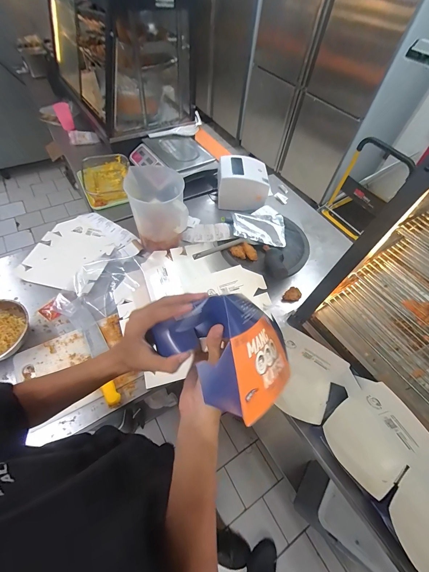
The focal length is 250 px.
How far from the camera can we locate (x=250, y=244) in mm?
939

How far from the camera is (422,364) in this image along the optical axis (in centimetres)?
65.0

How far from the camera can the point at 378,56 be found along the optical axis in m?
1.59

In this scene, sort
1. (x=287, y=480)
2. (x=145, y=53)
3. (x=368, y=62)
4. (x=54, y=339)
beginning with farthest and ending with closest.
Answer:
(x=368, y=62)
(x=287, y=480)
(x=145, y=53)
(x=54, y=339)

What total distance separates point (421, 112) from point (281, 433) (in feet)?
7.90

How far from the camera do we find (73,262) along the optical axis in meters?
0.93

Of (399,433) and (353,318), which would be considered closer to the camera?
(399,433)

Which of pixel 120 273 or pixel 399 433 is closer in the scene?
pixel 399 433

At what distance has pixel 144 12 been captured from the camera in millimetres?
1160

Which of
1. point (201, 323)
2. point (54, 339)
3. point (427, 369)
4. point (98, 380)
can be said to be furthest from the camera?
point (54, 339)

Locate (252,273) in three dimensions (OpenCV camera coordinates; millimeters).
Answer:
(130, -44, 860)

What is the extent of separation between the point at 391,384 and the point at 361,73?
2042mm

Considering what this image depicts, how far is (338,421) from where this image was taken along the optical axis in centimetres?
69.0

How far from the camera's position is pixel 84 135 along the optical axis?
4.485 feet

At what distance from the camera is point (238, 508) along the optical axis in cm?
115.4

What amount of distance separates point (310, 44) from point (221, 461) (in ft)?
8.77

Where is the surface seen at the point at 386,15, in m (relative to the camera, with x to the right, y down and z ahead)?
(1.015, -1.595, 1.494)

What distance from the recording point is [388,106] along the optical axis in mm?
1723

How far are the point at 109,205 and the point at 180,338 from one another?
951mm

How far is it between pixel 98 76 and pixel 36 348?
1.44 meters

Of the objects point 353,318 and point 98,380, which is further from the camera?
point 353,318

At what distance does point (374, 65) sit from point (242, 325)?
2.17 metres

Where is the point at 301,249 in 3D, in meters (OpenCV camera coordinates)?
(0.333, -0.138, 0.967)
